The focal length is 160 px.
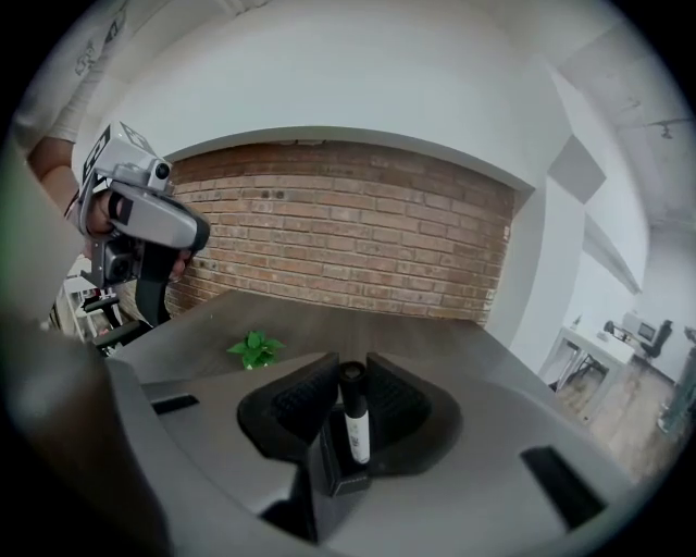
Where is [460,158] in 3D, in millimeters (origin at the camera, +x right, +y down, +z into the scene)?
(409, -434, 465)

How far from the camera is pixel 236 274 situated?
2.337 ft

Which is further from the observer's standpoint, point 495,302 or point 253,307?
point 495,302

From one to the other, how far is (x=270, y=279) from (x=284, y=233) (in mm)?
219

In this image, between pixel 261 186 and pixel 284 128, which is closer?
pixel 284 128

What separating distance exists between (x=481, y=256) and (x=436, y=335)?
421 millimetres

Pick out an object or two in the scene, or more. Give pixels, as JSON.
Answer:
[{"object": "marker", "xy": [353, 419]}]

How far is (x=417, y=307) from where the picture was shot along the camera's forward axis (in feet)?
2.287

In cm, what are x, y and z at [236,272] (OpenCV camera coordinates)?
(-55.7, -1.2, 70.9)

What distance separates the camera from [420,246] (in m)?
0.638

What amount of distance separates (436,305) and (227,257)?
1.021m

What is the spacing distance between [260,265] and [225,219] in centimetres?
29.8

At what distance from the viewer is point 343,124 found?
42.7 centimetres

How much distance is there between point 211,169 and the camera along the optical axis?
1.970 feet

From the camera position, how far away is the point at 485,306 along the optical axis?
68.3 centimetres

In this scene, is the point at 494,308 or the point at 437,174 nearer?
the point at 437,174

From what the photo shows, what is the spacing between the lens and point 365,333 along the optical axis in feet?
1.787

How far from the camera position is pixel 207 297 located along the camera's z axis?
2.477ft
